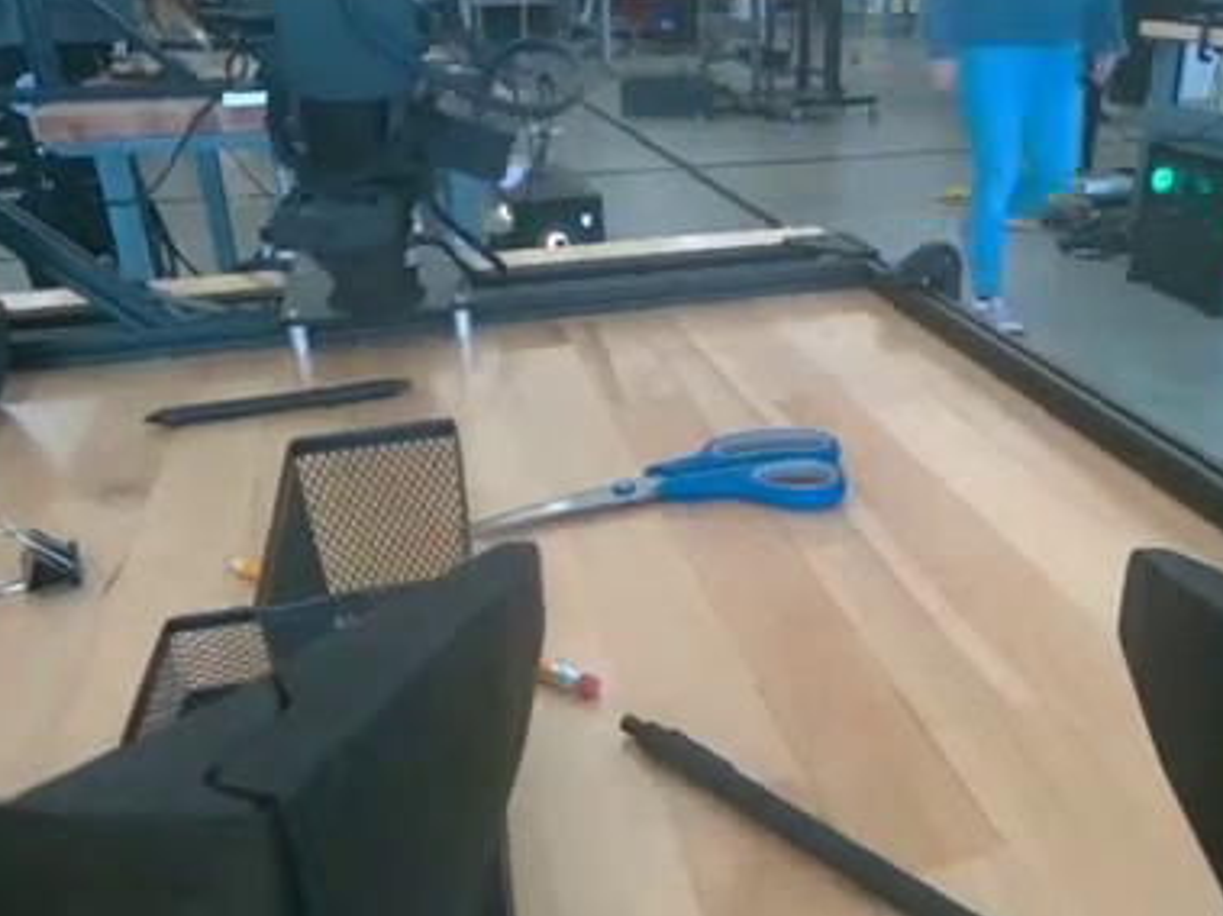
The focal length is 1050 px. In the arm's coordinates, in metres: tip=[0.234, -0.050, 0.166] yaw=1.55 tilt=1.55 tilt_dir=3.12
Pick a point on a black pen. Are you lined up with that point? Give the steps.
Black pen: pixel (679, 756)
Going straight down, the gripper lands: below the picture
Offset right in the picture ≈ -0.032 m
Offset up in the picture ≈ 0.186 m
Picture right, in the arm's axes = (cos(yaw), sin(yaw)) = (cos(1.55), sin(1.55)) = (0.021, 1.000)
Picture up, in the arm's axes = (-sin(yaw), cos(yaw)) = (-1.000, 0.021)
Move = offset right × picture right + offset up × picture up = -0.032 × (0.021, 1.000) + 0.186 × (-1.000, 0.021) = (-0.187, -0.028) m
Goal = tip + move = (0.234, -0.050) + (-0.187, -0.028) = (0.047, -0.078) m
Distance to move = √((-0.187)² + (-0.028)²) = 0.189 m
Lined up (within 0.02 m)? 0.189 ≥ 0.02, so no
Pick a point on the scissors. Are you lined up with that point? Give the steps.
Scissors: pixel (772, 469)
Going straight down, the gripper lands: below the picture
Offset right in the picture ≈ 0.004 m
Offset up in the picture ≈ 0.381 m
Picture right, in the arm's axes = (cos(yaw), sin(yaw)) = (cos(1.55), sin(1.55)) = (0.021, 1.000)
Picture up, in the arm's axes = (-sin(yaw), cos(yaw)) = (-1.000, 0.021)
Move = offset right × picture right + offset up × picture up = 0.004 × (0.021, 1.000) + 0.381 × (-1.000, 0.021) = (-0.381, 0.012) m
Goal = tip + move = (0.234, -0.050) + (-0.381, 0.012) = (-0.147, -0.038) m
Distance to move = √((-0.381)² + 0.012²) = 0.381 m
Lined up (within 0.02 m)? 0.381 ≥ 0.02, so no
